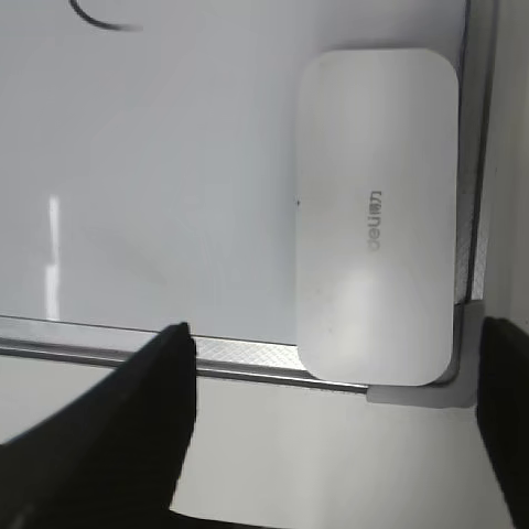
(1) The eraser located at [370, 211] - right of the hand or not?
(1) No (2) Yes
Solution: 2
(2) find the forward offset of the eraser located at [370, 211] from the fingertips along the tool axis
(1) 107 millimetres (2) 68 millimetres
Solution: 1
